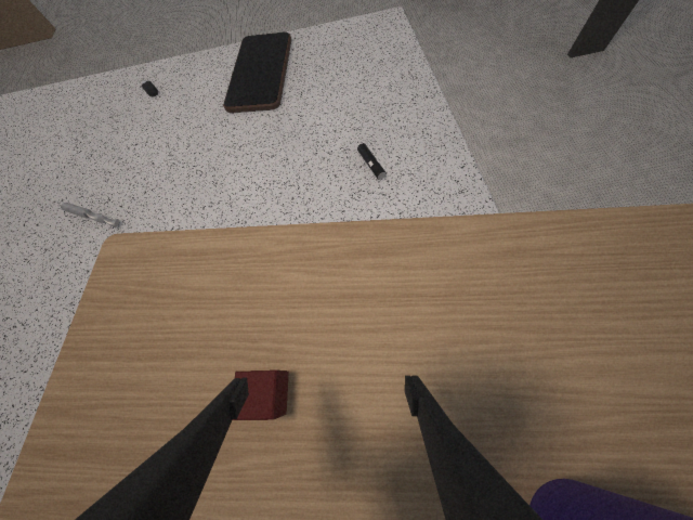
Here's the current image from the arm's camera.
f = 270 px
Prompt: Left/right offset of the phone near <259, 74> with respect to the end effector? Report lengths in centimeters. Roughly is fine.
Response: Left: 10 cm

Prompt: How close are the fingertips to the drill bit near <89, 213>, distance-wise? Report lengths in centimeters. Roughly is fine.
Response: Roughly 32 cm

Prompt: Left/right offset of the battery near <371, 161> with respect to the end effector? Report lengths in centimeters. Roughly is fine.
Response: Right: 3 cm

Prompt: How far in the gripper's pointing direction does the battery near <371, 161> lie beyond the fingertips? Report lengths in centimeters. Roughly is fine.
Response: Roughly 18 cm

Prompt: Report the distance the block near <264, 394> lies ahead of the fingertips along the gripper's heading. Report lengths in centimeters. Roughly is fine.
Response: Roughly 5 cm

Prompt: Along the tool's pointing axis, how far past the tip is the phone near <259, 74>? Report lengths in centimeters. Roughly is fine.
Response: Roughly 29 cm

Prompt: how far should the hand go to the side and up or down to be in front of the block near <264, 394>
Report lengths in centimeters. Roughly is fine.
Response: Left: 4 cm; down: 4 cm

